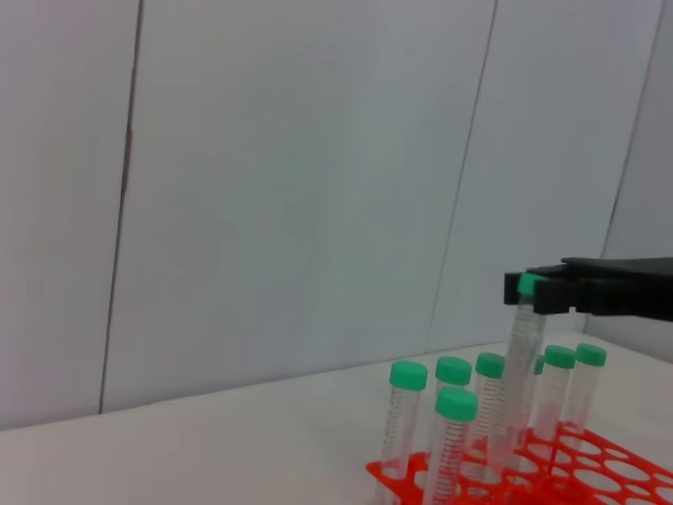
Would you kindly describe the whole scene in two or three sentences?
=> A black gripper reaches in from the right and holds a clear tube with a green cap above a red rack. Several similar green-capped tubes stand around it in the rack, which has a number of empty holes. The rack rests on a white surface in front of plain, pale panels.
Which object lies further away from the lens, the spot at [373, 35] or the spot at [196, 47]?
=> spot at [373, 35]
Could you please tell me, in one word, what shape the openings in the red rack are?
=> Round
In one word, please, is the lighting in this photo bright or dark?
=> Bright
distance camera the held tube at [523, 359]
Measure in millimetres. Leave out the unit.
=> 367
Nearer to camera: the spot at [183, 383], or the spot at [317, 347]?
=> spot at [183, 383]
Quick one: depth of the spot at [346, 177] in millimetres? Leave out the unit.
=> 601
